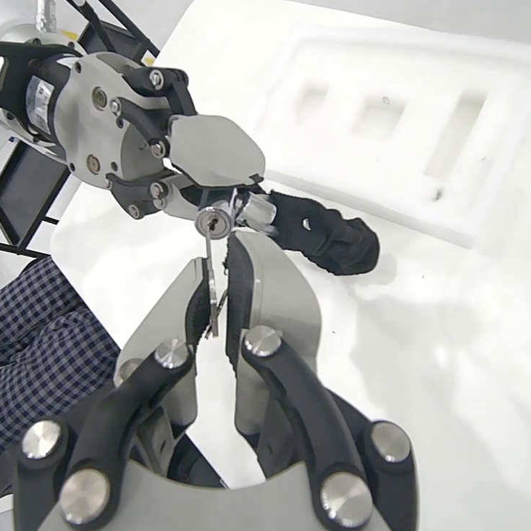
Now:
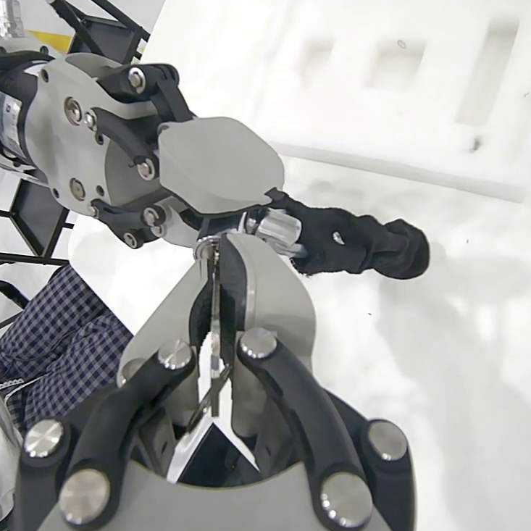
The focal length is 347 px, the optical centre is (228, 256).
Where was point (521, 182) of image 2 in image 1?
[471, 231]
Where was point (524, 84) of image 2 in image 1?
[483, 149]
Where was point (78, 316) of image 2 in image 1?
[50, 310]
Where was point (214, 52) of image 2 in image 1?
[219, 78]
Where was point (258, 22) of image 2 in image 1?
[263, 58]
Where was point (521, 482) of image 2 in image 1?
[451, 493]
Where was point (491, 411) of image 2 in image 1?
[430, 428]
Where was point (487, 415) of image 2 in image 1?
[426, 431]
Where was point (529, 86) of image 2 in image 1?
[487, 152]
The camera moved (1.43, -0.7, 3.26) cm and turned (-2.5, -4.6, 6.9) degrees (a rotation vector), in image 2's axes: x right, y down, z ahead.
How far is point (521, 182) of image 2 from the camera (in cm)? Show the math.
Same point in image 1: (471, 231)
Lens distortion: too large to triangulate
Estimated depth ≈ 26.0 cm
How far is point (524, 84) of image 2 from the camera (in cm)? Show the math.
Same point in image 1: (483, 149)
Lens distortion: too large to triangulate
Estimated depth ≈ 26.7 cm
